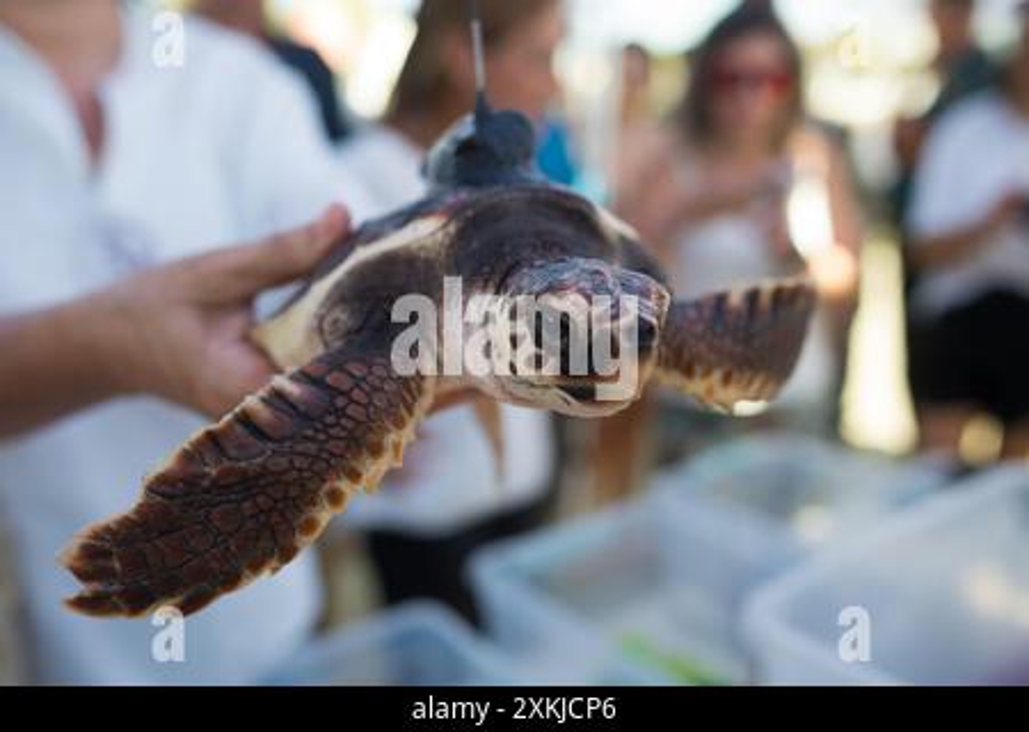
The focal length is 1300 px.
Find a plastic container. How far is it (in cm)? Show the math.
Location: (618, 598)
Opposite edges: (479, 593), (739, 602)
Span in the image = sqrt((739 - 479)**2 + (602 - 593)**2) = 260 px
Physical span ~ 35.8 cm
Distance from the camera = focal length * physical span / span in the image = 1300 * 35.8 / 260 = 179.0 cm
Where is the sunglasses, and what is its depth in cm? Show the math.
Location: (753, 81)
Opposite edges: (710, 78), (794, 83)
Span in the image = sqrt((794 - 710)**2 + (83 - 78)**2) = 84 px
Physical span ~ 13.9 cm
Distance from the camera = focal length * physical span / span in the image = 1300 * 13.9 / 84 = 215.1 cm
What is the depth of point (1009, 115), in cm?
220.8
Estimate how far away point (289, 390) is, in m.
0.99
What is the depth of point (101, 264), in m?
1.34
